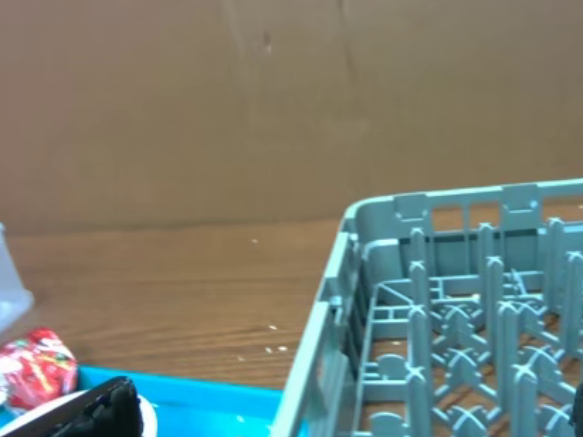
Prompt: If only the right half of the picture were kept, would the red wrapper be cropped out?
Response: yes

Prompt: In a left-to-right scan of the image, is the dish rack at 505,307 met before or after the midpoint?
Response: after

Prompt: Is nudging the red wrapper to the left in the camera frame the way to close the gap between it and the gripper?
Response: no

